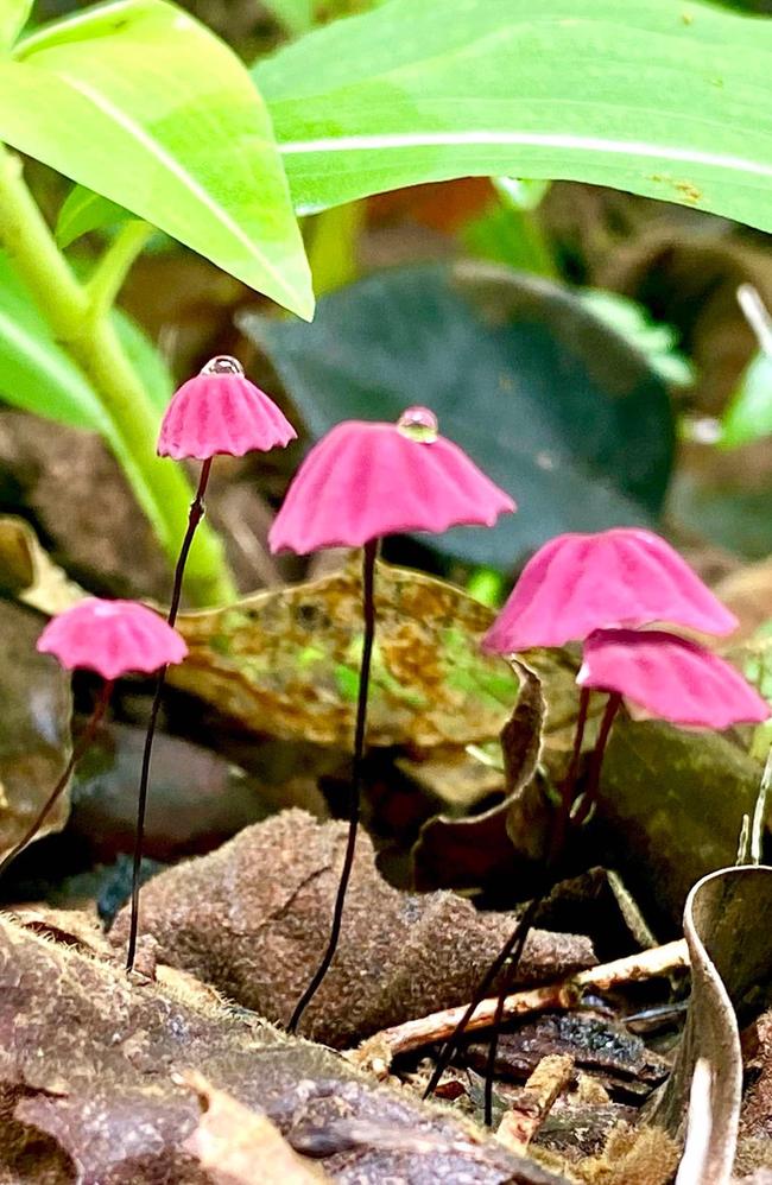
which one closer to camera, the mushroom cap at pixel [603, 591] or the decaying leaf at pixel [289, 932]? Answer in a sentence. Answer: Of the two, the mushroom cap at pixel [603, 591] and the decaying leaf at pixel [289, 932], the one nearest the camera is the mushroom cap.
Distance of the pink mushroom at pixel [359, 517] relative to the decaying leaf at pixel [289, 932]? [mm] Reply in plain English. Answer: Straight-line distance, the decaying leaf at pixel [289, 932] to the pink mushroom at pixel [359, 517]: 58 millimeters.
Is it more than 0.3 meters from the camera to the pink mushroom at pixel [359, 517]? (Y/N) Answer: N
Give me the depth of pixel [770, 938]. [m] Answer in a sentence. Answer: From where the picture was taken, pixel [770, 938] is about 0.15 meters away.
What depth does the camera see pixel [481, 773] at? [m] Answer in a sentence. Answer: In camera coordinates, pixel [481, 773] has a depth of 0.21 meters.
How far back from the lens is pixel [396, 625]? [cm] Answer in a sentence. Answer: Pixel [396, 625] is at a depth of 21 centimeters.
